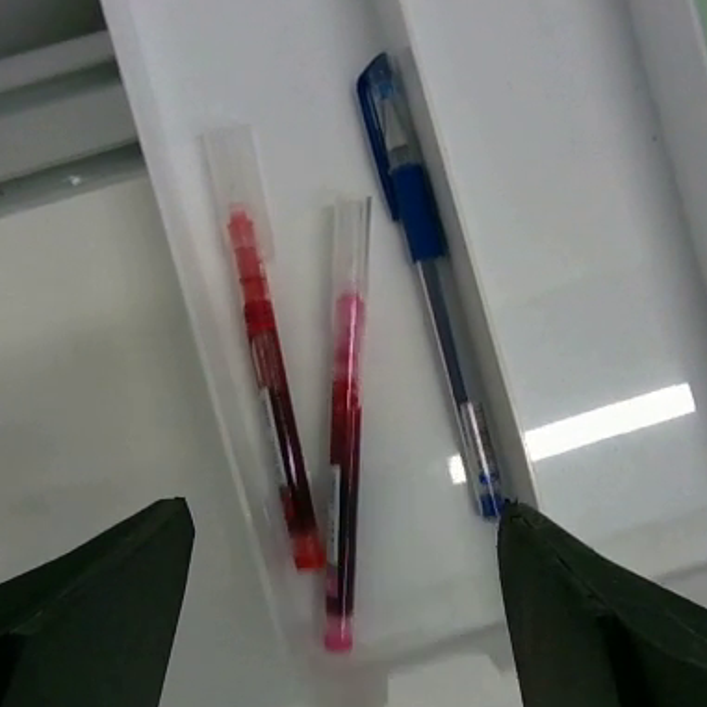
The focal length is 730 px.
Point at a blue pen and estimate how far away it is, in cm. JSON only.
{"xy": [377, 88], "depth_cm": 22.6}
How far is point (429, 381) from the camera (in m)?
0.233
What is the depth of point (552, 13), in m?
0.231
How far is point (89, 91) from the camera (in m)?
0.247
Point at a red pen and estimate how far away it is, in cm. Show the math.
Position in the image: (238, 186)
Edge pixels: (225, 128), (320, 567)
Apparent span = √((320 − 225)² + (567 − 128)²) = 449 px
Actual span ≈ 14.2 cm
Distance = focal length × actual span / apparent span = 730 × 14.2 / 449 = 23.1 cm
